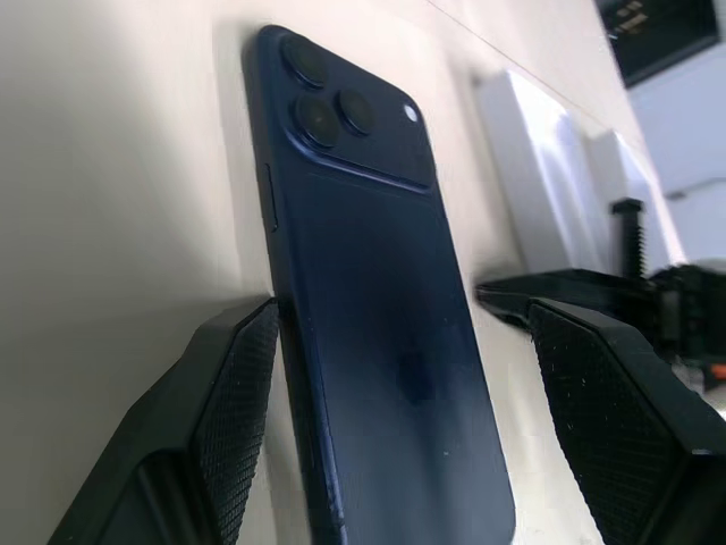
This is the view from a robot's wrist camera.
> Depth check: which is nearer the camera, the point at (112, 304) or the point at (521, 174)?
the point at (112, 304)
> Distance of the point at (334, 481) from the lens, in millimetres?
~95 millimeters
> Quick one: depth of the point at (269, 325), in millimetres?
~95 millimeters
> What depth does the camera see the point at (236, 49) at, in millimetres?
~128 millimeters
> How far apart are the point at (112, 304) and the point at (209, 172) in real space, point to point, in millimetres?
~42 millimeters
